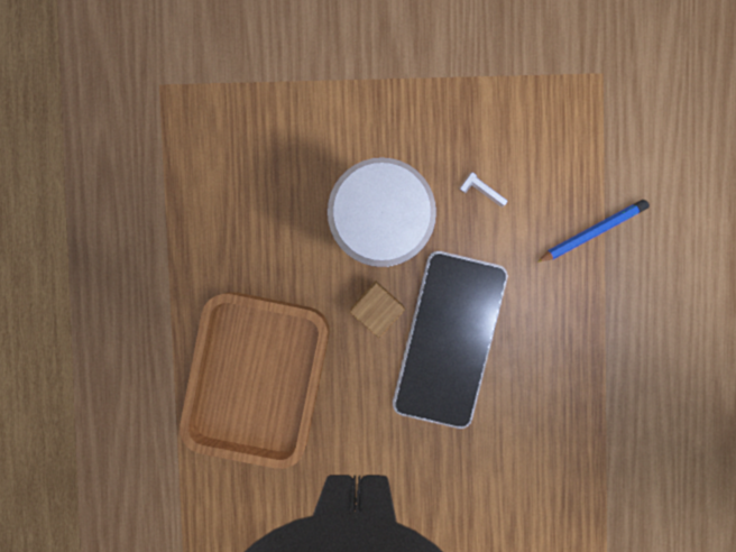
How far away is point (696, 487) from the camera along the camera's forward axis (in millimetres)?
364

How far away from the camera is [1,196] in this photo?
1209 mm

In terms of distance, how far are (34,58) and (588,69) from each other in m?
1.551

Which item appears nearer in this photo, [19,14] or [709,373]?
[709,373]

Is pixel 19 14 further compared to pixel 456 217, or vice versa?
pixel 19 14

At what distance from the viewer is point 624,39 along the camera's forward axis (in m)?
0.341

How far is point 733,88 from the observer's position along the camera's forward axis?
1.125ft

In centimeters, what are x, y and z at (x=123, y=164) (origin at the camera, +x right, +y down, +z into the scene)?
(-22.0, -10.1, 35.2)

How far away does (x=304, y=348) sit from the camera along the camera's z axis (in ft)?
1.168

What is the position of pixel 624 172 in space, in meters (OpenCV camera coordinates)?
(0.235, -0.095, 0.348)

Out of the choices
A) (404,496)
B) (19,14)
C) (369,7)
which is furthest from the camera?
(19,14)

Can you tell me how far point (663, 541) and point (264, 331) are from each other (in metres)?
0.427

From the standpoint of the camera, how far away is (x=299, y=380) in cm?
35.8

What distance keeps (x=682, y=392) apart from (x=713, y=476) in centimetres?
8.7

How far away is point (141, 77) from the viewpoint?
1.139 feet

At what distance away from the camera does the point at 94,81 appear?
1.141 ft

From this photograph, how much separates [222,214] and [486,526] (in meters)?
0.381
